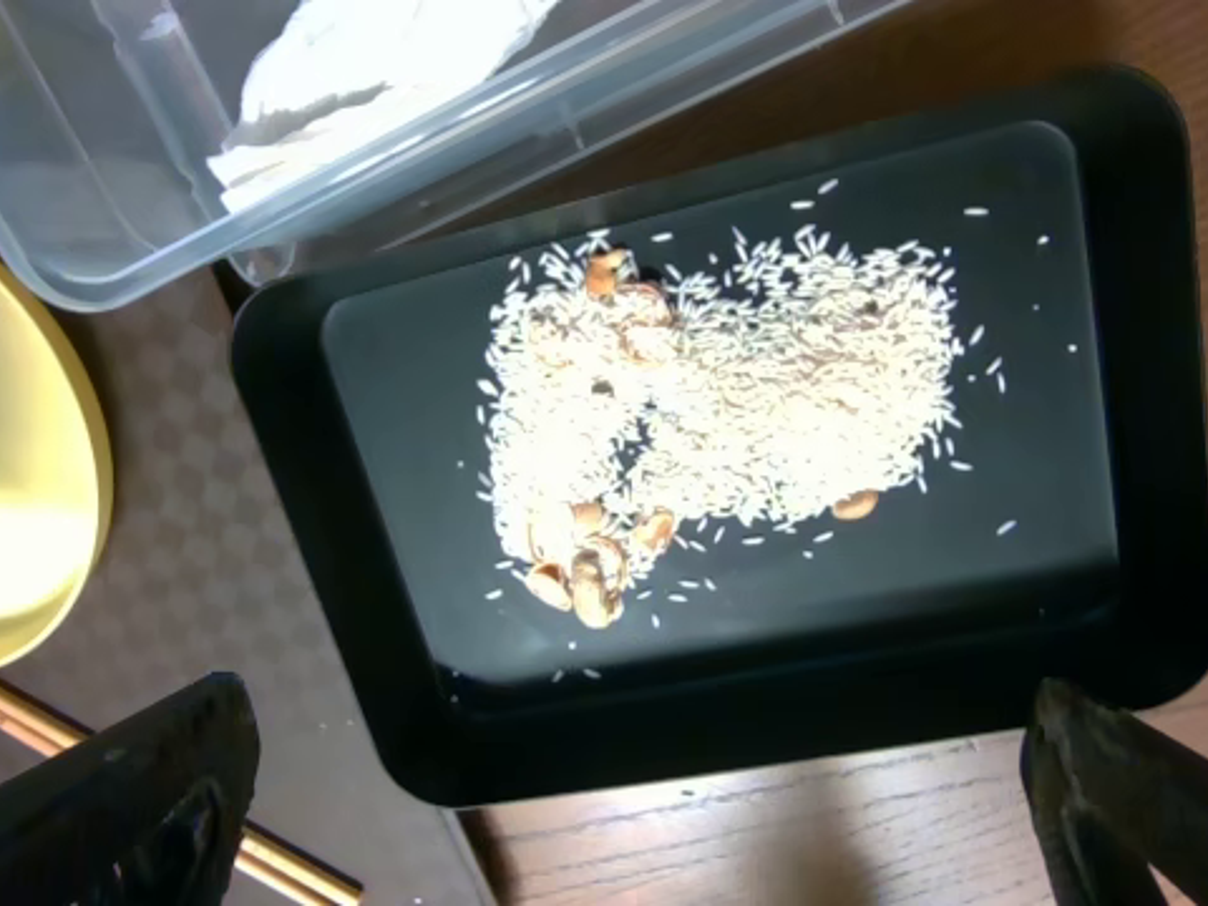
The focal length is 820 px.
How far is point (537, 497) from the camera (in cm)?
28.7
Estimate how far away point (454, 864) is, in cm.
34.0
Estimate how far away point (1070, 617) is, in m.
0.28
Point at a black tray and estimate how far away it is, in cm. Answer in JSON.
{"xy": [874, 645], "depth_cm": 29.3}
